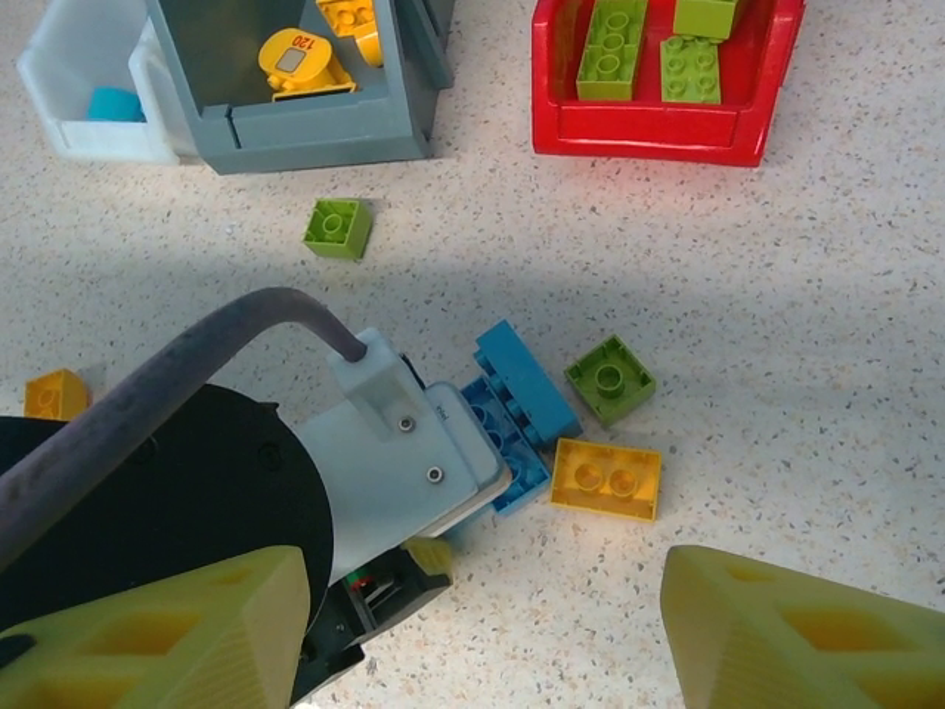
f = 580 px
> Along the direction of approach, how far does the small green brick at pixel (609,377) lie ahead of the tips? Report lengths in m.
0.185 meters
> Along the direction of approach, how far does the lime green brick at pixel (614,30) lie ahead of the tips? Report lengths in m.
0.326 meters
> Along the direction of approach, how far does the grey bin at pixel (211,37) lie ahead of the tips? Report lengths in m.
0.350 meters
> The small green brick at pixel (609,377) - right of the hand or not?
Yes
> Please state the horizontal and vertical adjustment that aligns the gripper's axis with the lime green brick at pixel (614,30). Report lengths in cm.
Right: 8.1 centimeters / up: 9.8 centimeters
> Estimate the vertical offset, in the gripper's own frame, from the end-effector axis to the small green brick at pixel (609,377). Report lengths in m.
Down: 0.062 meters
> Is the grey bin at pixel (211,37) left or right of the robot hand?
Left
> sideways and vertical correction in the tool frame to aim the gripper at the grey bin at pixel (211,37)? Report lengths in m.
Left: 0.171 meters / up: 0.096 meters
